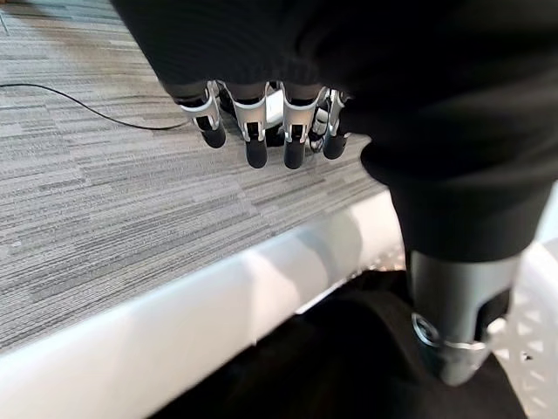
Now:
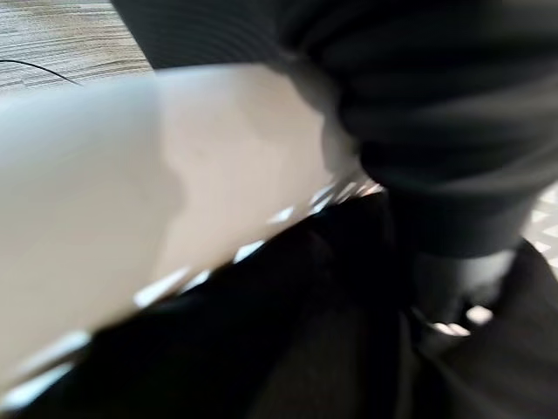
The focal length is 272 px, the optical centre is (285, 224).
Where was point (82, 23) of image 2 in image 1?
[110, 57]
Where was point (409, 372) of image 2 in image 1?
on the gripper
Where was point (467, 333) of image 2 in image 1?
on the gripper
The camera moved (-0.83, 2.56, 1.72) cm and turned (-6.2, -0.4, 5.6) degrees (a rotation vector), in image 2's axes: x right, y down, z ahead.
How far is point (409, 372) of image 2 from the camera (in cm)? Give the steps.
Match in image 1: it moves with the camera, so can't triangulate
Estimated depth ~ 7.5 cm
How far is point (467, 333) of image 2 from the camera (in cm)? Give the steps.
Match in image 1: it moves with the camera, so can't triangulate
Estimated depth ~ 8.5 cm
